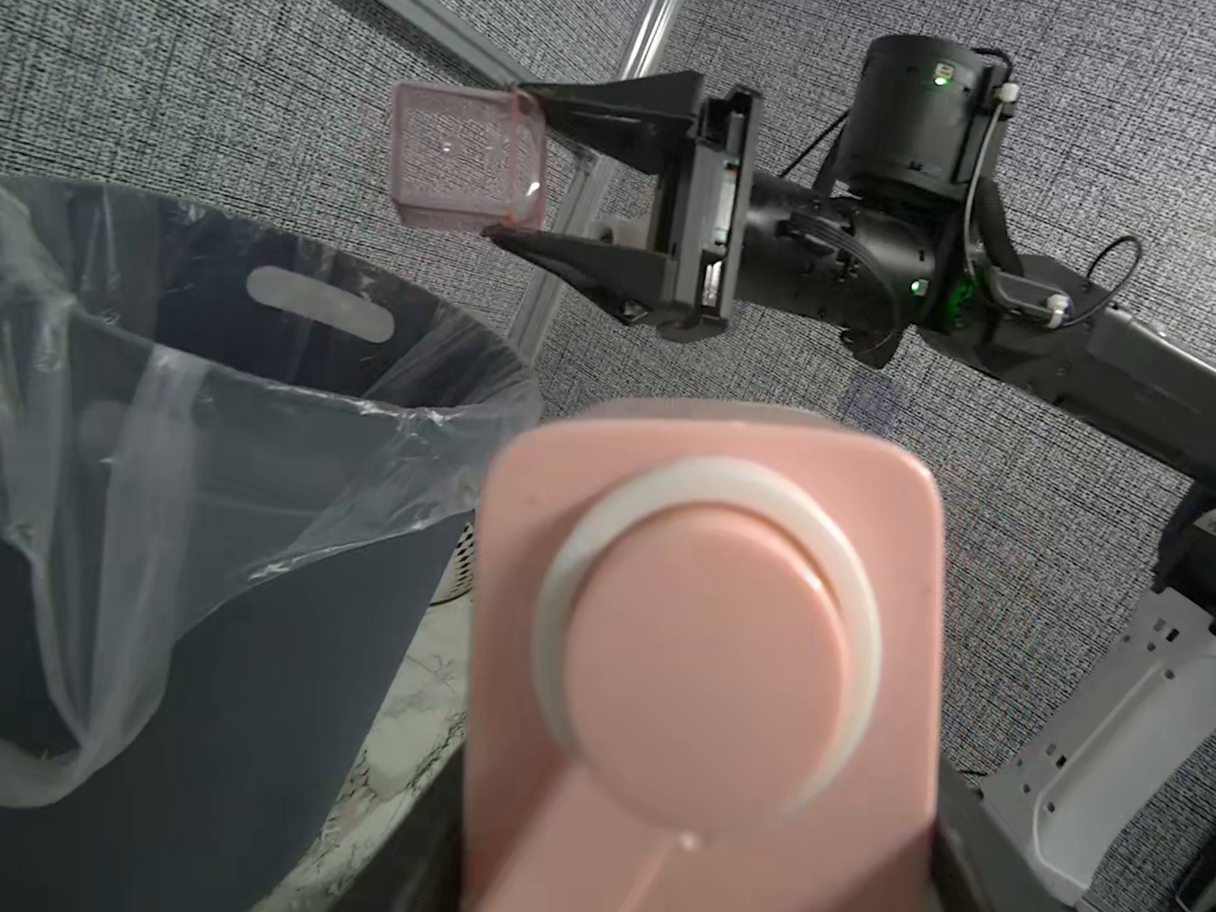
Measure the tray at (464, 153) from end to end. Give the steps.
True size ≈ 5.6 cm
Edges: (390, 155), (545, 160)
Size in the image = √((545 − 390)² + (160 − 155)²) = 155 px
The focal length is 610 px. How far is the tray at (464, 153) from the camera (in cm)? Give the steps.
Depth = focal length × true size / size in the image = 610 × 5.6 / 155 = 22.0 cm
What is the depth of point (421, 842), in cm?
6.9
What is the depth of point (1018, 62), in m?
0.67
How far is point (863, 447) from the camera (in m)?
0.07
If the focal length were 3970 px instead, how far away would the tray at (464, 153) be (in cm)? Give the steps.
Depth = focal length × true size / size in the image = 3970 × 5.6 / 155 = 143.4 cm
